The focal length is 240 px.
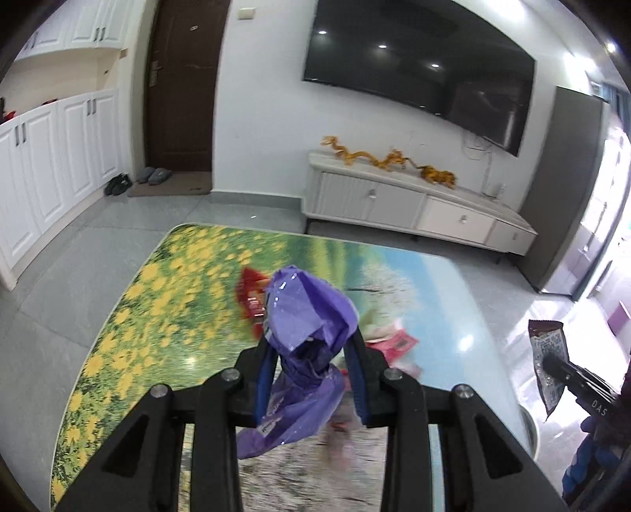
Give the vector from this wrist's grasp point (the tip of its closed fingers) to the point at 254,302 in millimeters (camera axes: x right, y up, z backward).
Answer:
(-64, -6, -131)

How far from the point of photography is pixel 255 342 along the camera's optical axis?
26.2 centimetres

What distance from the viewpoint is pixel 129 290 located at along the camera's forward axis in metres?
0.278

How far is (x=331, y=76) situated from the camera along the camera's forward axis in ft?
3.119

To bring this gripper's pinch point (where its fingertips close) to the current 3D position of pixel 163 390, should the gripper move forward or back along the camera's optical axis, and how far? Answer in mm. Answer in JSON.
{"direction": "back", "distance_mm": 69}

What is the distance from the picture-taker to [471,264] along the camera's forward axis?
139.2 cm

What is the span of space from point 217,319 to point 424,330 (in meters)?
0.277

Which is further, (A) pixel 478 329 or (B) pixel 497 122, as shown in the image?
(B) pixel 497 122

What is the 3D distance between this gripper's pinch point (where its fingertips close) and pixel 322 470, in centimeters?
15.1

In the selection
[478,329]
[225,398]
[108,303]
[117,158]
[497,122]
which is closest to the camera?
[225,398]

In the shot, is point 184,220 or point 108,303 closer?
point 108,303

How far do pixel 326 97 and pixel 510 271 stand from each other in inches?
71.39

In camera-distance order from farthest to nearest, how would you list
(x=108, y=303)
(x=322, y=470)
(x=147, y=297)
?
(x=108, y=303) > (x=147, y=297) > (x=322, y=470)

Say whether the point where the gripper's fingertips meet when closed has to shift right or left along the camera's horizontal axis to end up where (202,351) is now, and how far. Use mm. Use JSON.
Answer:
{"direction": "left", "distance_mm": 122}

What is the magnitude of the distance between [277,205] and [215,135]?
1.951ft

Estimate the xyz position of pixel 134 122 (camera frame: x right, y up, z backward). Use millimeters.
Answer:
(-1541, 1247, -1390)

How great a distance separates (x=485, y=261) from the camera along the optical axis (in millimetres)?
1471

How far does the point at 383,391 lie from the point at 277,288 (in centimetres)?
6.4

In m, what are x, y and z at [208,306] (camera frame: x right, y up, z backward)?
(-0.134, -0.052, -0.289)

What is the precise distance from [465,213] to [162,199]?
201.2 centimetres

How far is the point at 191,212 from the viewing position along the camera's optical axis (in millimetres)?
1346

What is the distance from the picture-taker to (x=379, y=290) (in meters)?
0.360

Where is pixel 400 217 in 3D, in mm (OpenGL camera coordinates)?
(478, 264, -1245)

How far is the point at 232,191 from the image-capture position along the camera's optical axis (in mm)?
1420

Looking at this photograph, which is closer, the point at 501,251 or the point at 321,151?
the point at 321,151

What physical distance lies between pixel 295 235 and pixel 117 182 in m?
2.005

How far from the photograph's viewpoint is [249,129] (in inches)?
46.47
